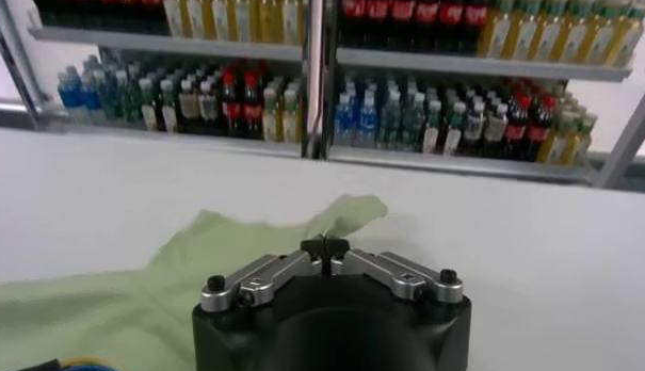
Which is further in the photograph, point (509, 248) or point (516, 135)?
point (516, 135)

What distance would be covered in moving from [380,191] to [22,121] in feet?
7.391

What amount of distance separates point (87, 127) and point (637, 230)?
5.111 ft

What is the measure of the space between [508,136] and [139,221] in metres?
1.183

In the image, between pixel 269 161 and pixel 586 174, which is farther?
pixel 586 174

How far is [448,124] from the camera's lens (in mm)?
1182

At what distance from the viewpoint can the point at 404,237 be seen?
11.39 inches

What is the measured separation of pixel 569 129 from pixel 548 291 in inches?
44.39

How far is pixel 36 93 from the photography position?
2.015 m

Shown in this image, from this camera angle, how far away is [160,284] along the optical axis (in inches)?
9.66

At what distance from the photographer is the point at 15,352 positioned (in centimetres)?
20.7

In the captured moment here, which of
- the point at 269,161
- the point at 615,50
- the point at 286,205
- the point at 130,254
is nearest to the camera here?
the point at 130,254

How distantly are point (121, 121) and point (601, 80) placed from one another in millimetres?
1615

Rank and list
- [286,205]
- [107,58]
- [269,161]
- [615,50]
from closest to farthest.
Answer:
[286,205], [269,161], [615,50], [107,58]

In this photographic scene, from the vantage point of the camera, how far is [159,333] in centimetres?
21.6

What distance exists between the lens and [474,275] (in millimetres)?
259

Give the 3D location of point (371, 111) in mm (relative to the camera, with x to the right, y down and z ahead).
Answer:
(166, -249, 1188)

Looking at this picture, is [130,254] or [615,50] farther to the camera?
[615,50]

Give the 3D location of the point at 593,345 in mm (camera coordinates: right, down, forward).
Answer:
(170, 101, 213)

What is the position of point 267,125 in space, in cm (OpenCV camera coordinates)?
(-19.4, -21.1, 125.2)

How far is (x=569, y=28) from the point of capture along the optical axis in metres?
0.994

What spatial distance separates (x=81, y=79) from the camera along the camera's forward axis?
1.270 metres

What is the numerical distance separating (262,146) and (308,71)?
0.319 meters
